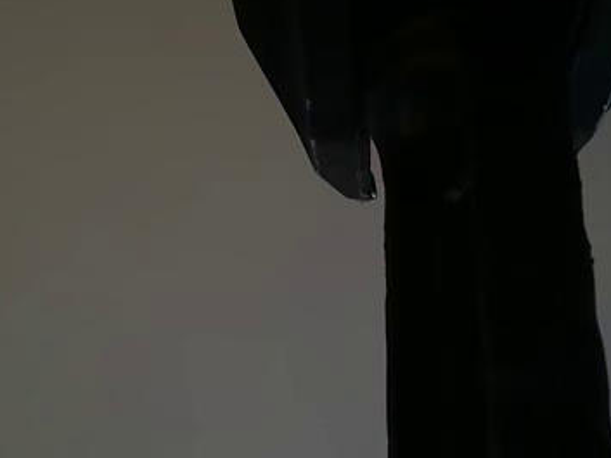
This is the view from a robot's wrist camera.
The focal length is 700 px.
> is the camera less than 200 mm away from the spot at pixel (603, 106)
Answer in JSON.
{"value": true}
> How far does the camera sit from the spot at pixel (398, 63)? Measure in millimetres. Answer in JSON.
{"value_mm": 66}
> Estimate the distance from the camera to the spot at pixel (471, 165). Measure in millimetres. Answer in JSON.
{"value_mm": 60}
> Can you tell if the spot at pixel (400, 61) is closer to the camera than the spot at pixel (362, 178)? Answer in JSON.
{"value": true}
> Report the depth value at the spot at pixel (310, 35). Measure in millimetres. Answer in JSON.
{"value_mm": 69}
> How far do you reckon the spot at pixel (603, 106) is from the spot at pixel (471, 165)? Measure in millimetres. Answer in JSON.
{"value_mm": 26}
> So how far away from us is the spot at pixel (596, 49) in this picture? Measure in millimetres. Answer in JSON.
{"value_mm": 70}
